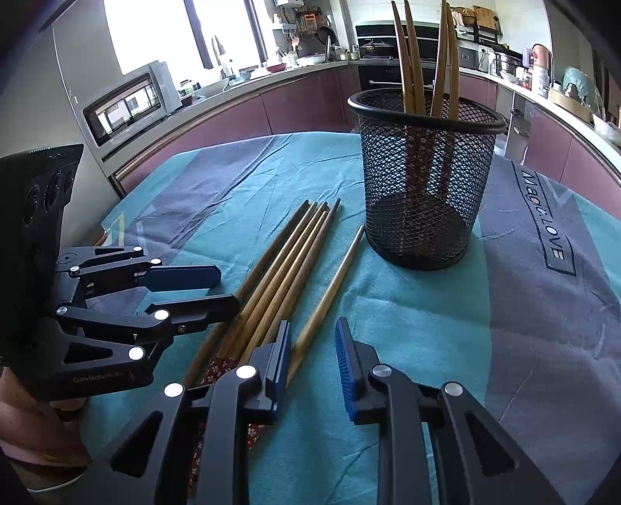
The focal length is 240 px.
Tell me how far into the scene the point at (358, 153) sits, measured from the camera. roughly 24.6 centimeters
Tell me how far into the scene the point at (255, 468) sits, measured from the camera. roughly 8.2 centimeters
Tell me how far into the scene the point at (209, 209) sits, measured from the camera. roughly 22.8 centimeters
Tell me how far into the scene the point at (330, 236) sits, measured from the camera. roughly 17.0 centimeters
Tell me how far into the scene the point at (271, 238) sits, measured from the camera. roughly 18.0 centimeters
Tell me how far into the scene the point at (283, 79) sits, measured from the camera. roughly 91.3 centimeters
